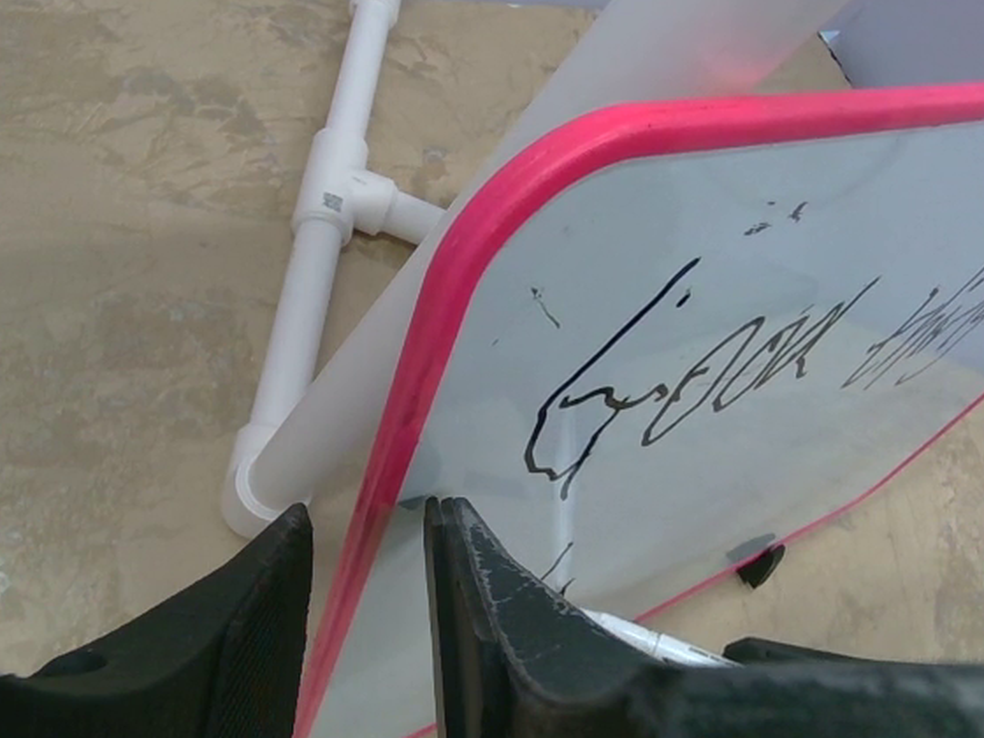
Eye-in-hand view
How much left-right adjustment before the fingers are lined up with the whiteboard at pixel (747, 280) (mm)? Count right as positive. 71
how far ahead along the gripper direction is the whiteboard
(Unit: mm) 31
